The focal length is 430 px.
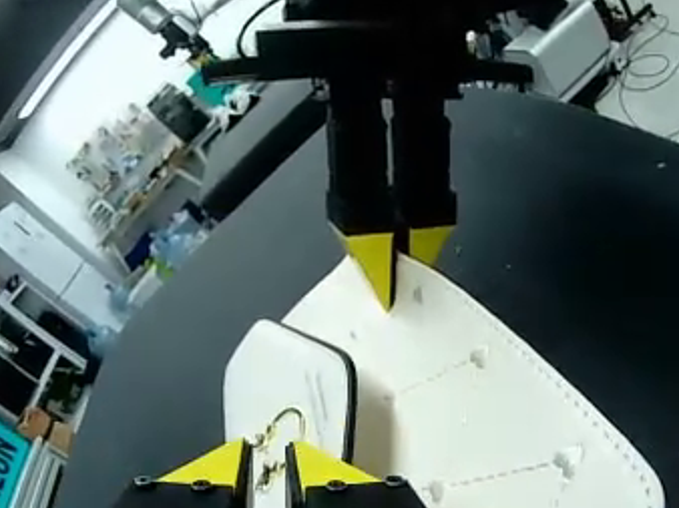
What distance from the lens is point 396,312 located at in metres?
0.174

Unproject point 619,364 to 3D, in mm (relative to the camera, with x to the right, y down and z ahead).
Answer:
(110, 38, 134)

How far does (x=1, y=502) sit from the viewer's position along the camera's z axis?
58.0 cm

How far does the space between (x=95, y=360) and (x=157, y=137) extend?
2.703 metres

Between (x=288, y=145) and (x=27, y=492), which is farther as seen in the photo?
(x=288, y=145)

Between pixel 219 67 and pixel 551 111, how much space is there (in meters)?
0.243

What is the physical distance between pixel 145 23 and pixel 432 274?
1357 millimetres

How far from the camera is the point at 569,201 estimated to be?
0.209 meters

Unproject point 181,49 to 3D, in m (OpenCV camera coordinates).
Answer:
(-0.476, -0.674, 1.190)

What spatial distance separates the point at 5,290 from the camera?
2982 millimetres

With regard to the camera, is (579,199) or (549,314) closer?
(549,314)

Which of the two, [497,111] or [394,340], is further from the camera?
[497,111]

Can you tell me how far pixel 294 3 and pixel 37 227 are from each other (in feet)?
16.322

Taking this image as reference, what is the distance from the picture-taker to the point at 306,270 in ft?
1.203

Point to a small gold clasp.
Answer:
(280, 424)

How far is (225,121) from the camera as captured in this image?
1925mm

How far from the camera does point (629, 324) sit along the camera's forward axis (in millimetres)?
142

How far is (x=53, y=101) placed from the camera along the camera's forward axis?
412.1 centimetres
